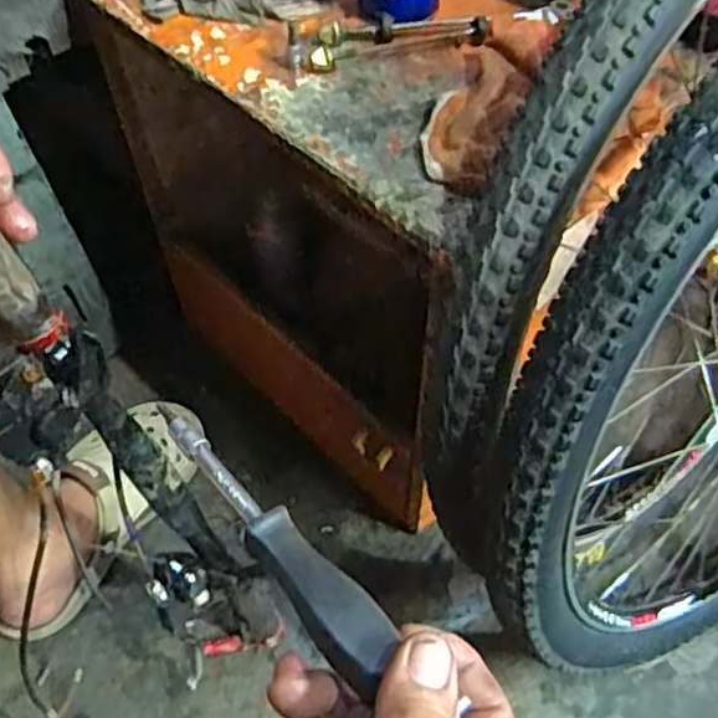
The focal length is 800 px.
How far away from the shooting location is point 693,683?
2.636 feet

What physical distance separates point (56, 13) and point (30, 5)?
0.076ft

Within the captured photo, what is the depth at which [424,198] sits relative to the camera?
52.6 cm

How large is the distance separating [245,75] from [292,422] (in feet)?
1.34

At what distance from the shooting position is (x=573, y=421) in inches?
17.09

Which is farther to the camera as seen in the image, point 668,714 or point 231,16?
point 668,714

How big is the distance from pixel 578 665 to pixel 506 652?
7.93 inches

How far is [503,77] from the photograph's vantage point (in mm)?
552

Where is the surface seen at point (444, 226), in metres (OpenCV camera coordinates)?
(0.054, -0.085, 0.512)

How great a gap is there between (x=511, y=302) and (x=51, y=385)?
0.28 m

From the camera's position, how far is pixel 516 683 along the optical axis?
80.4cm

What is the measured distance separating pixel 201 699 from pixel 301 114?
58.2 cm

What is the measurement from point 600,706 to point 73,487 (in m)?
0.57

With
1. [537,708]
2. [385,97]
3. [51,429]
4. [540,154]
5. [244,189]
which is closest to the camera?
[540,154]

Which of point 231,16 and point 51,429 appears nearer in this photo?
point 51,429

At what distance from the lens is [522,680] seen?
0.81 metres

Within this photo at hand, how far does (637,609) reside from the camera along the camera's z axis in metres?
0.70

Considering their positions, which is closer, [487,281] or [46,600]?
[487,281]

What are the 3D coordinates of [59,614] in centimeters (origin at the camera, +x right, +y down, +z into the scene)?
(-30.5, 26.0, 81.7)

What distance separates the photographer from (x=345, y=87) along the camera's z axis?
0.59m

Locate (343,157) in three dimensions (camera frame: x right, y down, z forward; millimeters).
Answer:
(-10, -137, 545)

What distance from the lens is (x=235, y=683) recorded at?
814mm

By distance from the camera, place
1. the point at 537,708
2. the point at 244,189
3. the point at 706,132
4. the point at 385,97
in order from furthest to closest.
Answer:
the point at 244,189
the point at 537,708
the point at 385,97
the point at 706,132
